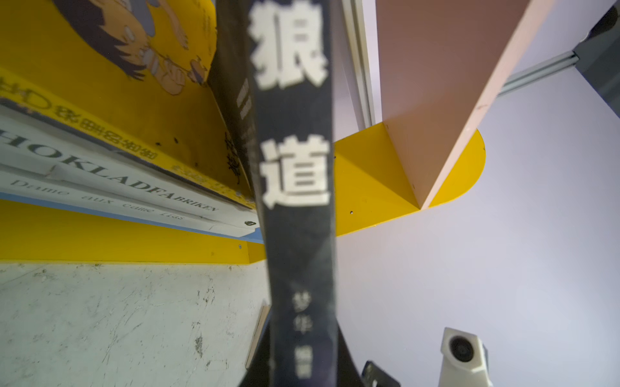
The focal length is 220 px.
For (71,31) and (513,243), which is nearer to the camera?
(71,31)

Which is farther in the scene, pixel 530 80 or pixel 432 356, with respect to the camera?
pixel 530 80

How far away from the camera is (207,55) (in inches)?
6.30

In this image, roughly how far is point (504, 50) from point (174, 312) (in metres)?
0.430

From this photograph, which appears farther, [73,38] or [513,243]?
[513,243]

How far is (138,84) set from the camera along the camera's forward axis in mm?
101

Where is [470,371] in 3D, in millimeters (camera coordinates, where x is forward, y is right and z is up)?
(222, 170, -173)

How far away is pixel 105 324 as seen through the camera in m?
0.245

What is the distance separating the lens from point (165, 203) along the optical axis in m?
0.162

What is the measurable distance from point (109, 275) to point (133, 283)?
29mm

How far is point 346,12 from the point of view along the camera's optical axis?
34.5 cm

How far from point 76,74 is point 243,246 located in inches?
18.27

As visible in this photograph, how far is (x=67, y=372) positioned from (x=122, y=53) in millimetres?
287

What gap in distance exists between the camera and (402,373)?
0.577 m

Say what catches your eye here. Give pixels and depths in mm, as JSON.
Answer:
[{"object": "yellow book", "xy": [84, 101], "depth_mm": 79}]

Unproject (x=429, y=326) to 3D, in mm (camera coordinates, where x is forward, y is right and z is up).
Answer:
(576, 331, -338)

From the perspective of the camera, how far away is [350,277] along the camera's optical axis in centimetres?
67.8

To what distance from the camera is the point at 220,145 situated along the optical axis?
5.95 inches
